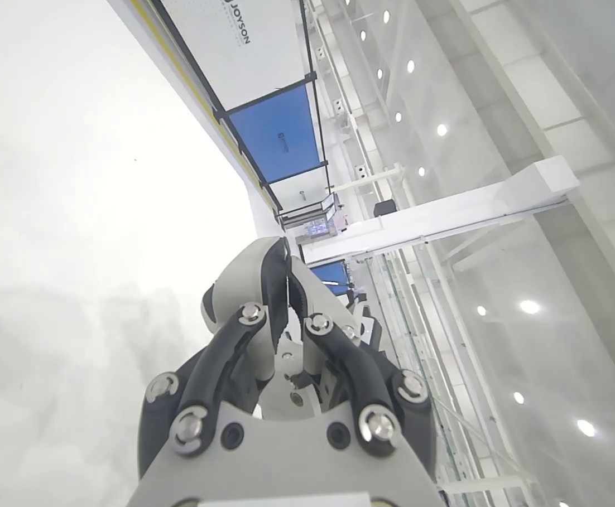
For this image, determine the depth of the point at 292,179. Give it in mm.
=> Roughly 2812mm.
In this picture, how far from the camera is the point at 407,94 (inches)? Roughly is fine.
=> Maybe 155in.
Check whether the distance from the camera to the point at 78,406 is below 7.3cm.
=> nope
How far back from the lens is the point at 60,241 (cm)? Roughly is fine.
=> Depth: 16cm.
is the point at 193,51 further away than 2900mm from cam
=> nope
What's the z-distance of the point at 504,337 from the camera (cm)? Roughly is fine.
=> Somewhere near 367cm.
